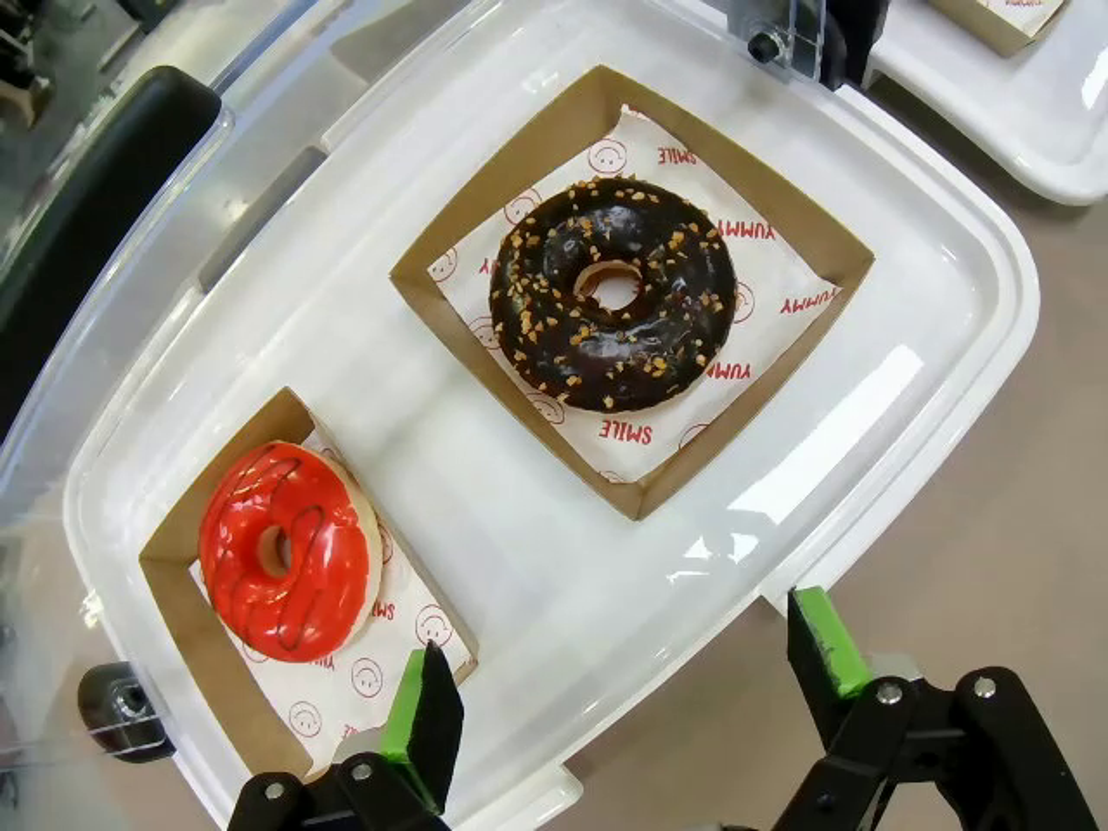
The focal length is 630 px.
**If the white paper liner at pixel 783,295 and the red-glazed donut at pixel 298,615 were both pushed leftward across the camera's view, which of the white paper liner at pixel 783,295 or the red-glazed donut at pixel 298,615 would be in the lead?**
The red-glazed donut

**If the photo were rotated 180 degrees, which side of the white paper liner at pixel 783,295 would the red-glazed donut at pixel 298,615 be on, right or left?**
Right

